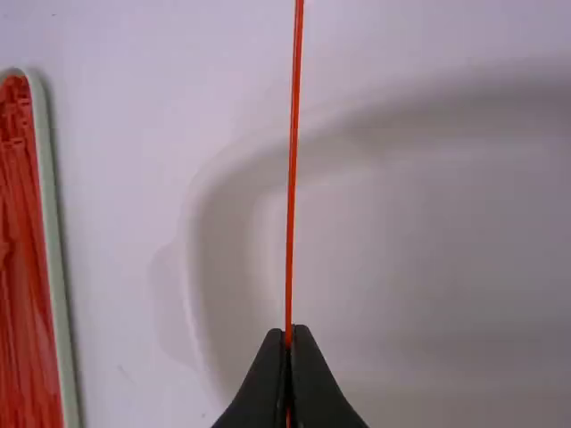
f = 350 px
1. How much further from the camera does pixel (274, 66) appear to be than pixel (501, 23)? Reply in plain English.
Roughly 4.8 cm farther from the camera.
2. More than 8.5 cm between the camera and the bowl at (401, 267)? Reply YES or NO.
YES.
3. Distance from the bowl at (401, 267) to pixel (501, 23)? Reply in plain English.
Approximately 11.6 cm.
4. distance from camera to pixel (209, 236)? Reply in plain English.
I'd say 18.0 cm.
